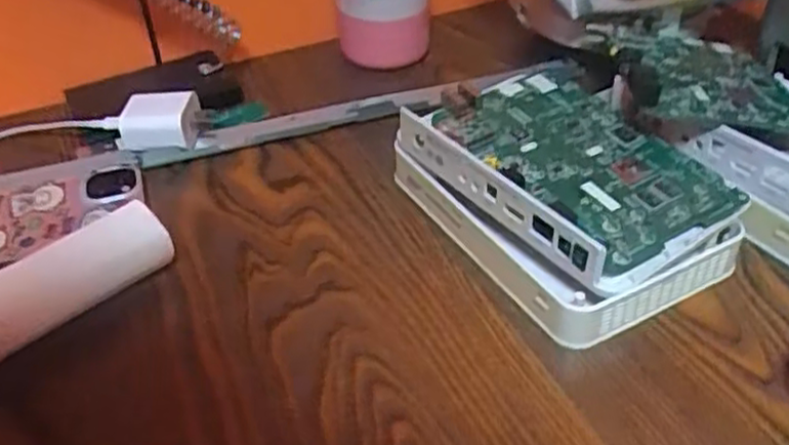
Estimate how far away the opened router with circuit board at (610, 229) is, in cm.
42.0
